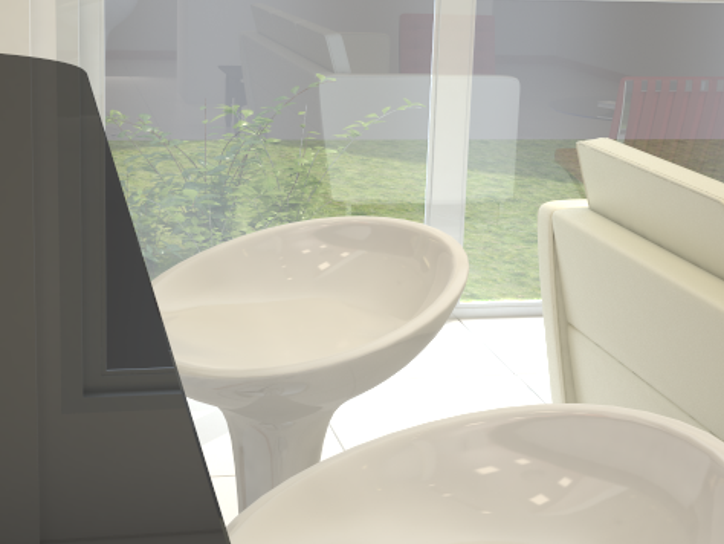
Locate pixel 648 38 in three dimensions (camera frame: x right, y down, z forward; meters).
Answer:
(1.05, -0.86, 4.96)

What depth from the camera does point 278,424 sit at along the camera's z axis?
1.69m

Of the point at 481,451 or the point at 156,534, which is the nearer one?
the point at 156,534

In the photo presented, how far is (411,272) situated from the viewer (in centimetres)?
182

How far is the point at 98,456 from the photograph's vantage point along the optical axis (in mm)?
515

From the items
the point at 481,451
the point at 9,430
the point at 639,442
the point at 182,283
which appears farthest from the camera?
the point at 182,283

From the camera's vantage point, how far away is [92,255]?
2.68 ft

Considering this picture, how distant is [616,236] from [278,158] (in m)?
1.90

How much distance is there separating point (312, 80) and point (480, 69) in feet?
2.02

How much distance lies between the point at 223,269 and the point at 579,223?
1.51 m

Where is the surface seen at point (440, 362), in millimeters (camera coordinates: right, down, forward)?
(262, 303, 4529)

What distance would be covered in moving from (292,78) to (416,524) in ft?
11.8

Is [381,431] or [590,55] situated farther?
[590,55]

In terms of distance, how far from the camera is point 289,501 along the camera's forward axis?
1.19 meters

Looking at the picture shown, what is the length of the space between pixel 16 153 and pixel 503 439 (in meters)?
0.50

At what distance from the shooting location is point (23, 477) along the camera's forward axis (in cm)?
49

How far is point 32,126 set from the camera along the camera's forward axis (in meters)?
1.31

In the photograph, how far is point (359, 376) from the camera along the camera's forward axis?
158 cm

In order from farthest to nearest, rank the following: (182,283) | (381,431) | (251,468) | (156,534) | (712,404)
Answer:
(381,431) > (712,404) > (182,283) > (251,468) > (156,534)

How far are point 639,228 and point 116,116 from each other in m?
2.13

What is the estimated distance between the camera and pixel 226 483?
3500 mm

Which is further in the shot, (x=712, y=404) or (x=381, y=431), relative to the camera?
(x=381, y=431)

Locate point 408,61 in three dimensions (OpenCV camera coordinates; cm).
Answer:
(16, -74, 477)
